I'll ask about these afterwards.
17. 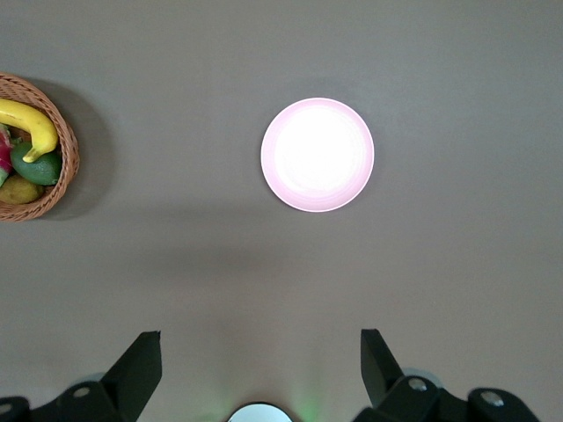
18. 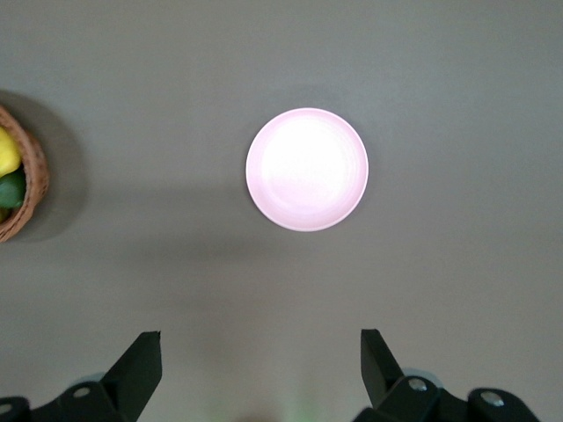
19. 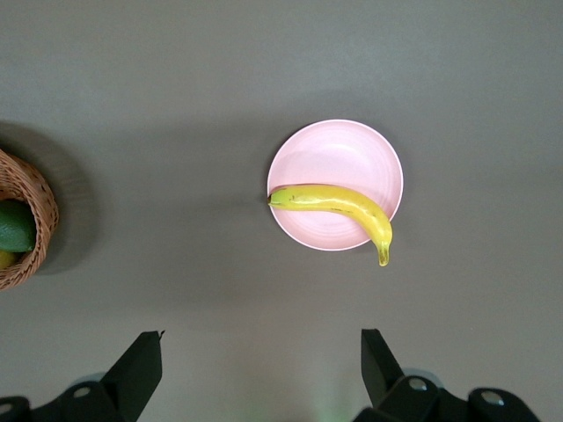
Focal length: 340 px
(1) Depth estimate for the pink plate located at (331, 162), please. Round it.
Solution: 50 centimetres
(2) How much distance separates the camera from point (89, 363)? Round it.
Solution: 64 centimetres
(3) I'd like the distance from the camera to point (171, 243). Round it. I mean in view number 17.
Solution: 65 centimetres
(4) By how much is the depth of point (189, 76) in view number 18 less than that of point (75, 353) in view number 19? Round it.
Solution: 9 centimetres
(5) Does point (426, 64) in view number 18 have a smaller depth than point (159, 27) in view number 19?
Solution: nope
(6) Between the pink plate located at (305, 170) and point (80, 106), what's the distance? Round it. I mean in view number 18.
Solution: 38 centimetres
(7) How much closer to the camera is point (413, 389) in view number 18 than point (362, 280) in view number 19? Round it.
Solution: 47 centimetres
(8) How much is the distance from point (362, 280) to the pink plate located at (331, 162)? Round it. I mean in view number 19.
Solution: 21 centimetres
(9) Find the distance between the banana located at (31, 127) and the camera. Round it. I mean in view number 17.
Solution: 55 centimetres
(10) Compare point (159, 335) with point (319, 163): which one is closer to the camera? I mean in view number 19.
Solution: point (319, 163)
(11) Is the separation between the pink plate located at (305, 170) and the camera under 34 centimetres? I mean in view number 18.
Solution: nope
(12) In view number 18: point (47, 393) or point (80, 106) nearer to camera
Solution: point (80, 106)
